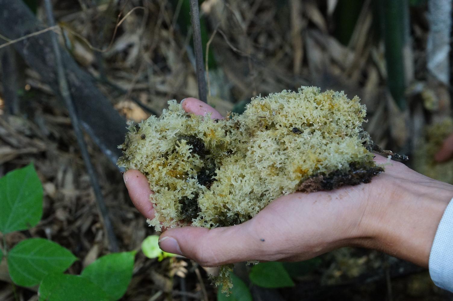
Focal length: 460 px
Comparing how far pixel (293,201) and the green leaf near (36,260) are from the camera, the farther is the green leaf near (36,260).
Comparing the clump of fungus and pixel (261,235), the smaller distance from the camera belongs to pixel (261,235).
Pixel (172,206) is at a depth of 30.9 centimeters.
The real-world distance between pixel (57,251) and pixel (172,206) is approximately 9.1 centimeters.
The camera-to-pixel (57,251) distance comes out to 32.5 centimeters.
